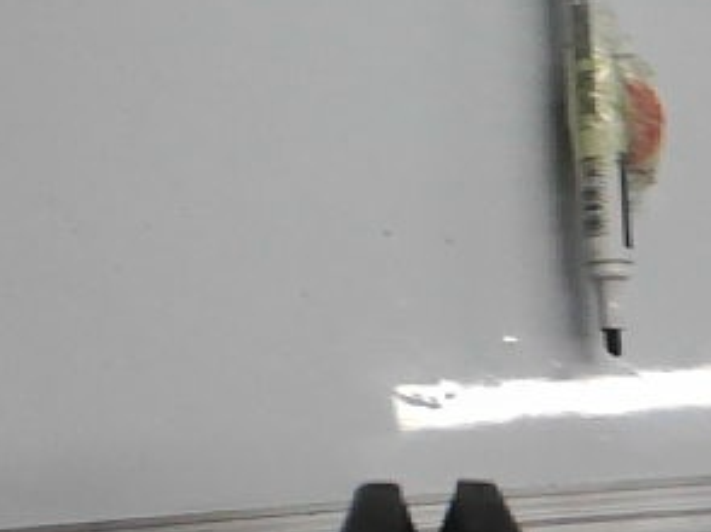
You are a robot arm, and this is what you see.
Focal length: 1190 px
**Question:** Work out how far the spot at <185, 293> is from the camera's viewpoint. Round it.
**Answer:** Roughly 35 centimeters from the viewpoint.

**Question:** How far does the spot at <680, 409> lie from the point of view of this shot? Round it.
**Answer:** I'd estimate 35 centimeters.

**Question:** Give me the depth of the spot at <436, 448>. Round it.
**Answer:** I'd estimate 35 centimeters.

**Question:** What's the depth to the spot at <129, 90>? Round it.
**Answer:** Depth: 36 centimeters.

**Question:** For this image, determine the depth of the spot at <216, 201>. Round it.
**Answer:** 36 centimeters from the camera.

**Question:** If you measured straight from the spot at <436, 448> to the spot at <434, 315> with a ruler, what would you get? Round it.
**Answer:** My estimate is 4 centimeters.

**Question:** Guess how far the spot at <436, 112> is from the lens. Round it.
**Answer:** The spot at <436, 112> sits about 36 centimeters away.

